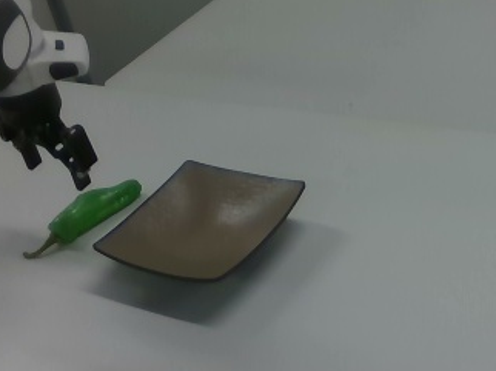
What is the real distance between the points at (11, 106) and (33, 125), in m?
0.04
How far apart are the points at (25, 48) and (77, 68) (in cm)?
9.5
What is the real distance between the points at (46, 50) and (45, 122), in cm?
9.7
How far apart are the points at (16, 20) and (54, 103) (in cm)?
17.0
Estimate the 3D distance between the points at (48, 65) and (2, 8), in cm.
11.3
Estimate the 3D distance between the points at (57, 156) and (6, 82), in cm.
19.3
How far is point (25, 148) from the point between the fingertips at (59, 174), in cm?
5.7
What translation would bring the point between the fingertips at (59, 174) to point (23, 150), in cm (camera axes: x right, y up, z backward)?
-4.5, 3.3, 0.9
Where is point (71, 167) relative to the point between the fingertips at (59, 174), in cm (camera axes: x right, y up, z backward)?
3.4, 1.1, 6.3
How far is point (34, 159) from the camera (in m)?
1.28
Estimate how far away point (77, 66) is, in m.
1.13
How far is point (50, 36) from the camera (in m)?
1.15
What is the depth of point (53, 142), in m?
1.20
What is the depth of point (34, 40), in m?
1.11
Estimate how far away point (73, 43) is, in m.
1.15
